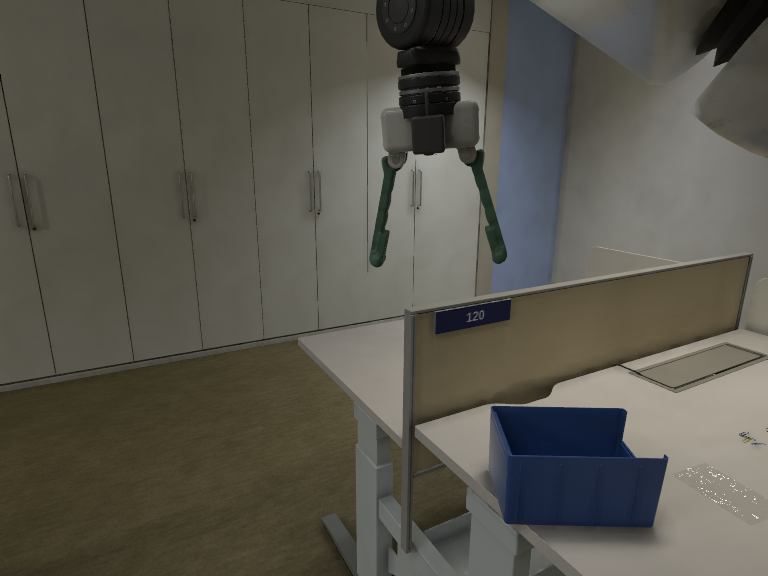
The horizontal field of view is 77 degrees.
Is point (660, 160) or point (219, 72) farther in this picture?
point (660, 160)

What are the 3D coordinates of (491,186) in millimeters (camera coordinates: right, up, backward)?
(895, 845, -4045)

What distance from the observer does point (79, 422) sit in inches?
95.58

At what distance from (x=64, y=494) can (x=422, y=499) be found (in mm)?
1407

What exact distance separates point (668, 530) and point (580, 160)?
13.115 ft

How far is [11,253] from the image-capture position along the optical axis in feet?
8.542

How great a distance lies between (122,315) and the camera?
2.935 m

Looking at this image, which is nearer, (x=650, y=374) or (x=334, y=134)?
(x=650, y=374)

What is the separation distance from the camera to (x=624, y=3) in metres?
0.095

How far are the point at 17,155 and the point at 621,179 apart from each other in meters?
4.062

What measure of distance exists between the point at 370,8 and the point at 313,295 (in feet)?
6.479

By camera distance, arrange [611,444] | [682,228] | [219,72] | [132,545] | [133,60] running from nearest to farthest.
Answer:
[611,444] < [132,545] < [133,60] < [219,72] < [682,228]

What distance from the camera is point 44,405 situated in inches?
101.99

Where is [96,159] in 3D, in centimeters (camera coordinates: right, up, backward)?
(-159.0, 71.1, -268.9)

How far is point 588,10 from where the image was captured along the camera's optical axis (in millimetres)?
122

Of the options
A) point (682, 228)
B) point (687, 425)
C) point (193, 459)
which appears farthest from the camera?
point (682, 228)

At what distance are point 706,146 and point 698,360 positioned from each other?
264.5 cm

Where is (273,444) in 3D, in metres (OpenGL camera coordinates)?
(-0.512, -0.725, -2.251)

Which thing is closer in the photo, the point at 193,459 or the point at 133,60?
the point at 193,459

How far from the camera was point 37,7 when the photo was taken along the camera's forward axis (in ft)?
7.950

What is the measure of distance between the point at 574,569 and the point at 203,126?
2938 millimetres

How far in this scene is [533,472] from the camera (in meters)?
0.724

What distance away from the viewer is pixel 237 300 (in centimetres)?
325.2
